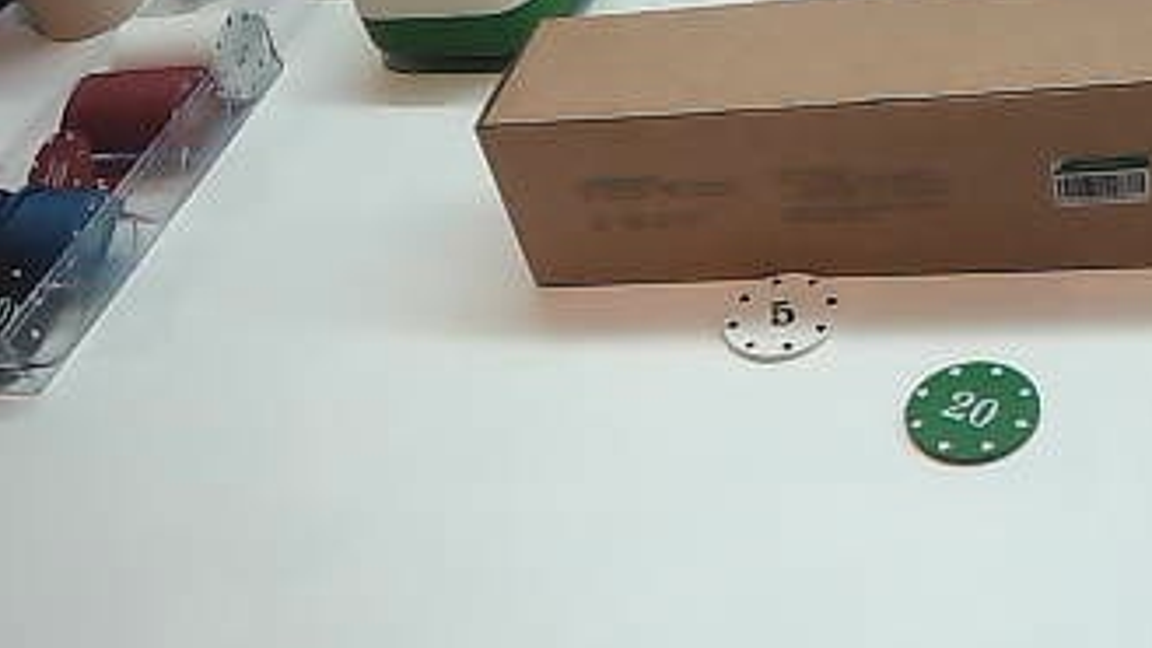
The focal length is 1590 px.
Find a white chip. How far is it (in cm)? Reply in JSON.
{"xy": [775, 320], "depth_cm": 50.6}
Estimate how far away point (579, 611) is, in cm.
43.5
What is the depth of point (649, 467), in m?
0.47
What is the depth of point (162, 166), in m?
0.64
